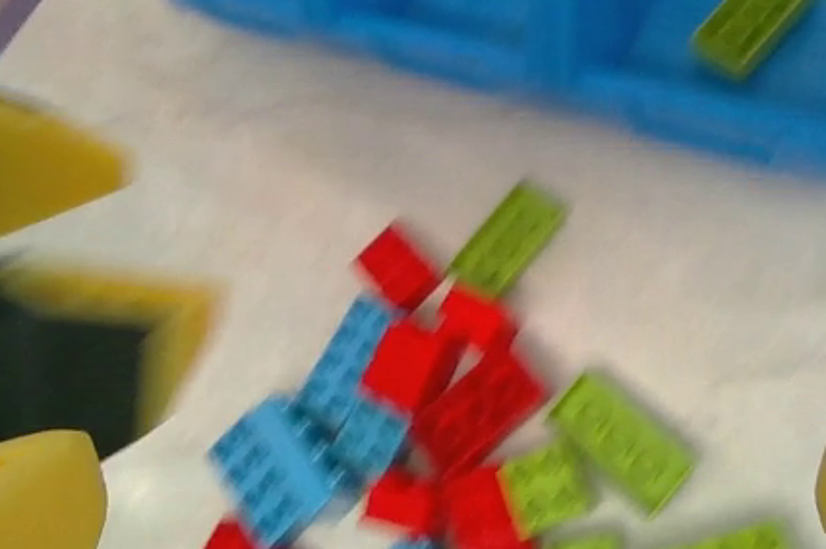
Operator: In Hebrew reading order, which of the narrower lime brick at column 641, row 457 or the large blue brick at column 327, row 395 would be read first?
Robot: the narrower lime brick
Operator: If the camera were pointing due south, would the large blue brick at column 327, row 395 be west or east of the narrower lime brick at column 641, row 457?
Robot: east
